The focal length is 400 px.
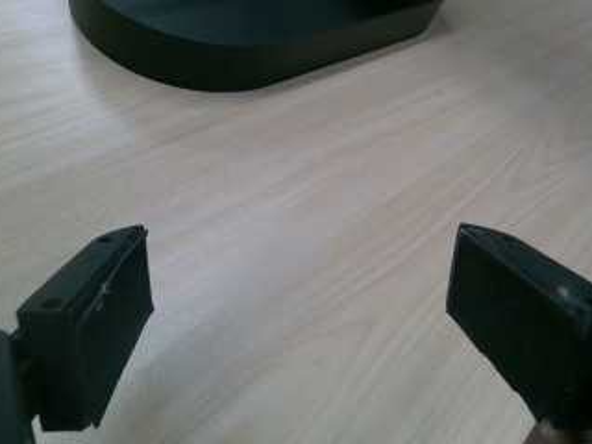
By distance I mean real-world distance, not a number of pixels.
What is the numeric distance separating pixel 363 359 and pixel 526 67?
0.302m

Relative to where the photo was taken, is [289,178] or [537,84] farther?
[537,84]

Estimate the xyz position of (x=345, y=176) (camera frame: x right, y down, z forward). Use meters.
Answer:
(0.025, -0.023, 0.210)

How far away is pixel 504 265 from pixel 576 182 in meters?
0.235

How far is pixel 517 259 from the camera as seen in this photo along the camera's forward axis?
0.271 feet

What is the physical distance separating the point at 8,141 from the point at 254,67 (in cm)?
12.2

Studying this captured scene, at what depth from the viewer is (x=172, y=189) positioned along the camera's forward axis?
174 mm

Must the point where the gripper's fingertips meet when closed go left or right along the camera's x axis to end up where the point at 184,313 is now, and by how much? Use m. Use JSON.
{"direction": "left", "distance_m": 0.041}

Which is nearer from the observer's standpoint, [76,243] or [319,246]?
[76,243]

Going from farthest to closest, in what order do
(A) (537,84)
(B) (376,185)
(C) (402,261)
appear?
(A) (537,84), (B) (376,185), (C) (402,261)

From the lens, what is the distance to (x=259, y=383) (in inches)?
5.61

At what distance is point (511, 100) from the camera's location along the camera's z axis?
30.5 centimetres

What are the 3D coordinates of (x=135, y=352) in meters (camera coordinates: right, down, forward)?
(-0.055, 0.045, 0.134)

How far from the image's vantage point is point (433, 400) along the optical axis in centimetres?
16.0

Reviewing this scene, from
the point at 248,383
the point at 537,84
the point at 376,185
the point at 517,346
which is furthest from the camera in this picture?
the point at 537,84

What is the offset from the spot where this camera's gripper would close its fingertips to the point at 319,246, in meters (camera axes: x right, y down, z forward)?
(0.010, 0.004, 0.068)

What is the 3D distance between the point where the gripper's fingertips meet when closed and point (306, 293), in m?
0.058

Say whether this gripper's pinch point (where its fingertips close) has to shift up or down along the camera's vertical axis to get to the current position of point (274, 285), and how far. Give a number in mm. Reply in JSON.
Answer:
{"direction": "down", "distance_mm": 19}

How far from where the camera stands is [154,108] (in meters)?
0.195

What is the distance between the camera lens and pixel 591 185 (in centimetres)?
27.4

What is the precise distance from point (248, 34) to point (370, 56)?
0.284ft

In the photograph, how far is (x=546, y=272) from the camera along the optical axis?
78 millimetres

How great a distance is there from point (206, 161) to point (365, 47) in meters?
0.150

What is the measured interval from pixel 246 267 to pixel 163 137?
76mm

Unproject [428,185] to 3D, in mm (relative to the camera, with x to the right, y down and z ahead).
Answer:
(71, -20, 226)

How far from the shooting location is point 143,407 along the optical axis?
12.6 centimetres

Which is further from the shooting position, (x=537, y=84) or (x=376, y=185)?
(x=537, y=84)
